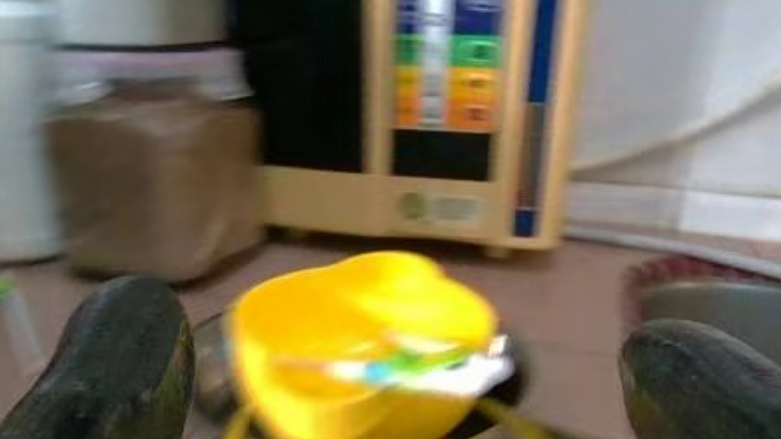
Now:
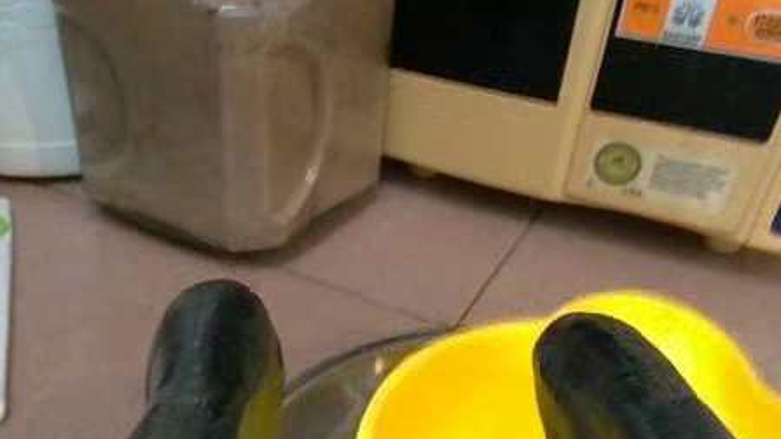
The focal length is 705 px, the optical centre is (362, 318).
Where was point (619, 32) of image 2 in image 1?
[395, 127]
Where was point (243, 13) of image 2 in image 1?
[165, 132]
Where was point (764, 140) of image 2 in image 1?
[491, 181]
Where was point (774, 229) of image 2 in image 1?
[515, 235]
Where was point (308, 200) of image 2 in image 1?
[216, 247]
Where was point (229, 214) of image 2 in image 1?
[165, 257]
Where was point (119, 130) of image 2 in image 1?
[88, 213]
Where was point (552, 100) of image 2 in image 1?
[366, 172]
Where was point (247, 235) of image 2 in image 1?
[178, 270]
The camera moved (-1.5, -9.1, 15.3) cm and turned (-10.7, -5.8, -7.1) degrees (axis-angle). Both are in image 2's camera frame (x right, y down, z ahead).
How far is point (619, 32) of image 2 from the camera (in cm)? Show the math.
Same point in image 1: (395, 127)
Lens distortion: small
Corrected for the turn = (395, 127) rotated by (10.7, 5.8, 7.1) degrees = (506, -16)
Parallax in x = 506 − 619 = -113 px
Pixels from centre = 506 − 362 = 144 px
Depth = (focal length × move right − pixels from centre × move ahead) / parallax = (705 × (-1.5) − 144 × 15.3) / (-113) = (-1057.5 − 2203.2) / (-113) = -3260.7 / (-113) = 28.9 cm
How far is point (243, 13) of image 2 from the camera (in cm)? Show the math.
Same point in image 1: (165, 132)
Lens distortion: small
Corrected for the turn = (165, 132) rotated by (10.7, 5.8, 7.1) degrees = (263, -32)
Parallax in y = -32 − 13 = -45 px
Pixels from centre = -32 − 318 = -350 px
Depth = (focal length × move down − pixels from centre × move ahead) / parallax = (705 × (-9.1) − (-350) × 15.3) / (-45) = (-6415.5 − (-5355)) / (-45) = -1060.5 / (-45) = 23.6 cm
